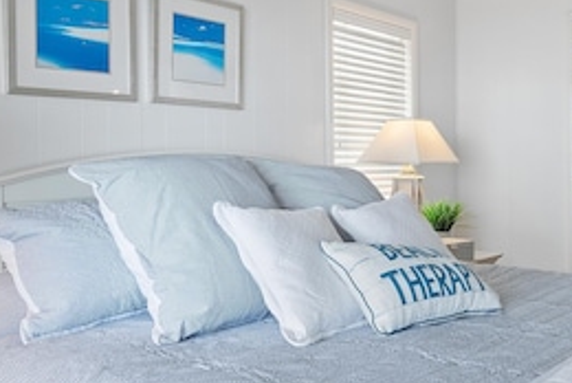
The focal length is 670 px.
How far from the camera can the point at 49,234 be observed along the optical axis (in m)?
1.89

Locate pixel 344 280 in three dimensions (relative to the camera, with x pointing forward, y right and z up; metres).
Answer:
(1.75, 0.16, -0.23)

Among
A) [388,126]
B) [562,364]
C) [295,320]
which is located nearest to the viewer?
[562,364]

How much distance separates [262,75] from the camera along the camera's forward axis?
3.11 meters

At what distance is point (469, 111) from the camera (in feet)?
14.4

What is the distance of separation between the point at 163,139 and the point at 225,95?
1.24 ft

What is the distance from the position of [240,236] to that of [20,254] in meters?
0.57

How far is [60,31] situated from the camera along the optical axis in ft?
7.83

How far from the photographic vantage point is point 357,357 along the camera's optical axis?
1465 mm

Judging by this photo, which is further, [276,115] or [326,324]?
[276,115]

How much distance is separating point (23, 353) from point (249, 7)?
1938 mm

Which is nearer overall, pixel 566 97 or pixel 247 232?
pixel 247 232

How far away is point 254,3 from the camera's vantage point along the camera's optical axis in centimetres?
307

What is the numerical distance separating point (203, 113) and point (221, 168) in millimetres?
802

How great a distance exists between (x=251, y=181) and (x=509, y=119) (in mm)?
2637

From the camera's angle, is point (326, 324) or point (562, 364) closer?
point (562, 364)

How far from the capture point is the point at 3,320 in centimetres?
178

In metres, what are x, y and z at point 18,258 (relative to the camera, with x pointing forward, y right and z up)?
(1.83, -0.68, -0.17)

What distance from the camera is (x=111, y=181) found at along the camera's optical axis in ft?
6.33

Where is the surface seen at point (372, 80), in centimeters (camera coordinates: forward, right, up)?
(375, 50, 63)

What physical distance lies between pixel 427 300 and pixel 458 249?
1.66 m

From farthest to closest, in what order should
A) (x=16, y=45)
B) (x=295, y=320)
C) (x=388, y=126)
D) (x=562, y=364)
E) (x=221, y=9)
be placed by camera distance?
(x=388, y=126) → (x=221, y=9) → (x=16, y=45) → (x=295, y=320) → (x=562, y=364)

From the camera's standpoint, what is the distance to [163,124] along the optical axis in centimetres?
269
